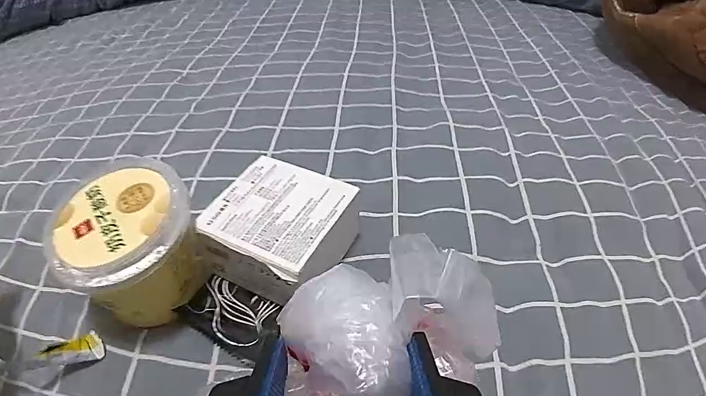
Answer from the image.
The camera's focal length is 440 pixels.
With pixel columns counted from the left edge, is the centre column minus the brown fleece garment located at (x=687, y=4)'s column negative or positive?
negative
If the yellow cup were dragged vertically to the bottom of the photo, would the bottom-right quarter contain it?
no
